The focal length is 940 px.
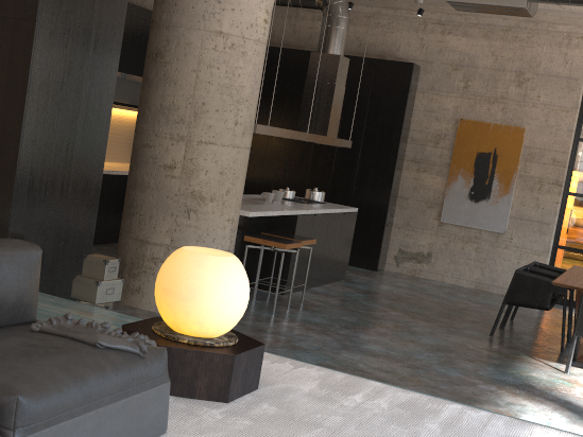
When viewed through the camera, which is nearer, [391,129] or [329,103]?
[329,103]

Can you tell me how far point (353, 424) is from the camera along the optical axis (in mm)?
4327

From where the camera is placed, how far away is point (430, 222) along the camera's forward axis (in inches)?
545

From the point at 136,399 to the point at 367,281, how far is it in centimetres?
920

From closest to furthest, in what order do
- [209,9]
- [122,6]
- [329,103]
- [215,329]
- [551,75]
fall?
[215,329]
[122,6]
[209,9]
[329,103]
[551,75]

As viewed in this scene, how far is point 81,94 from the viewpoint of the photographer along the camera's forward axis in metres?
6.28

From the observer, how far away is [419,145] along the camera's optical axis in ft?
45.5

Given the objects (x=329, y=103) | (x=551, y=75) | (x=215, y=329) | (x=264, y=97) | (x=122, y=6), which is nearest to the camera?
(x=215, y=329)

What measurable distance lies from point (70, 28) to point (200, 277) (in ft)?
8.13

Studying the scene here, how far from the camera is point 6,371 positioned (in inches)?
116

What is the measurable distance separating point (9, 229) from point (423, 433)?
292 cm

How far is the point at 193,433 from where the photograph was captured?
151 inches

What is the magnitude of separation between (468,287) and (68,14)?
29.2 ft

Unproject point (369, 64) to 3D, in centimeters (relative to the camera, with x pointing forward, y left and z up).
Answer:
(1371, -111, 222)

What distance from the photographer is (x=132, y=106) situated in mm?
13048

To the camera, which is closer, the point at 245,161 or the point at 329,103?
the point at 245,161

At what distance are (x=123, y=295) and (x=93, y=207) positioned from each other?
6.25 feet

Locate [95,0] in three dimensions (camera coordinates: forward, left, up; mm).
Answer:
(6234, 1312, 1457)

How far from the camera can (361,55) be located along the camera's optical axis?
46.5 feet

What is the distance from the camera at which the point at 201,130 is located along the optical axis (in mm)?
8169

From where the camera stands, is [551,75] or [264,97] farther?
[264,97]

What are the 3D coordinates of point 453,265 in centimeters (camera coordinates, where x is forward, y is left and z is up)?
(1374, -233, -68)

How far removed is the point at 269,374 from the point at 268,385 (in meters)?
0.23
